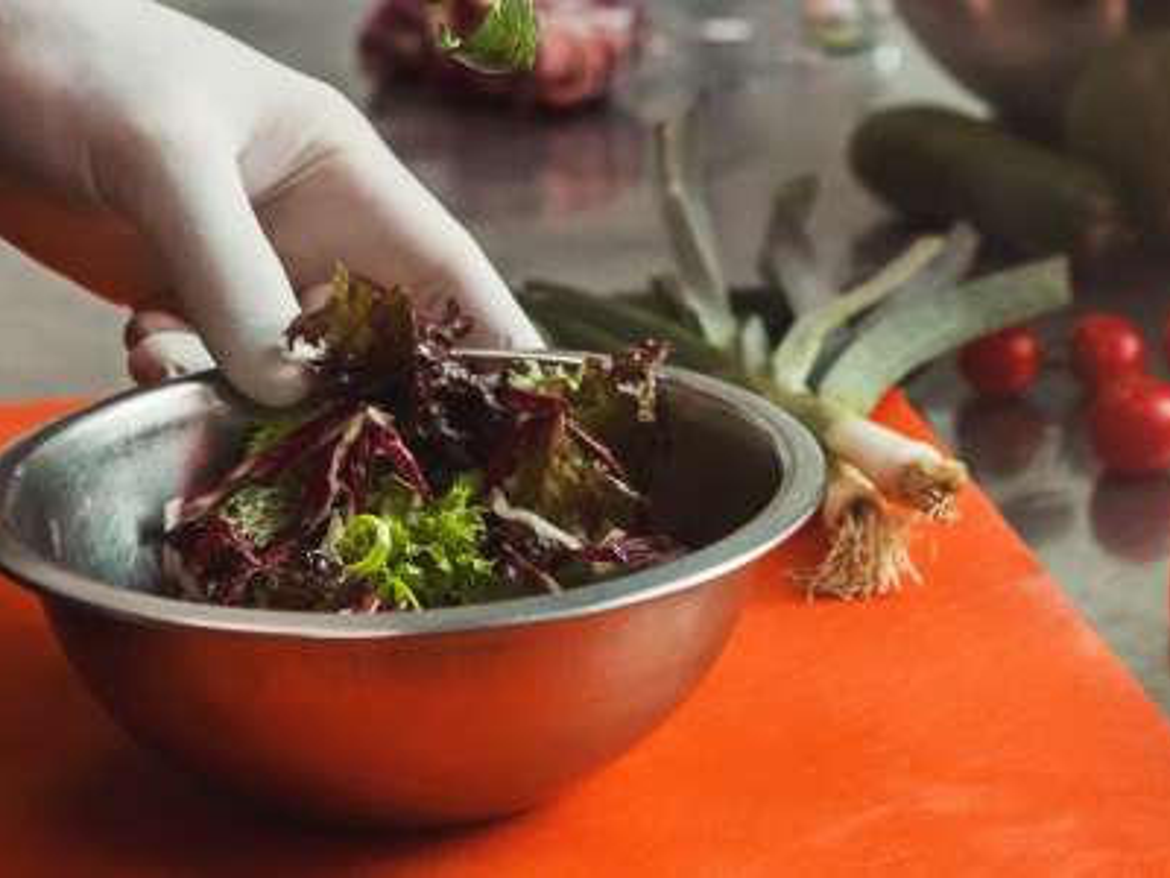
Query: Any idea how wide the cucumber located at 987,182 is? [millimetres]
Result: ~40mm.
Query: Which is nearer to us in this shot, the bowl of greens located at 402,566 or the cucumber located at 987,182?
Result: The bowl of greens.
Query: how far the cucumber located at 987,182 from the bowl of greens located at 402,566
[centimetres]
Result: ~59.9cm.
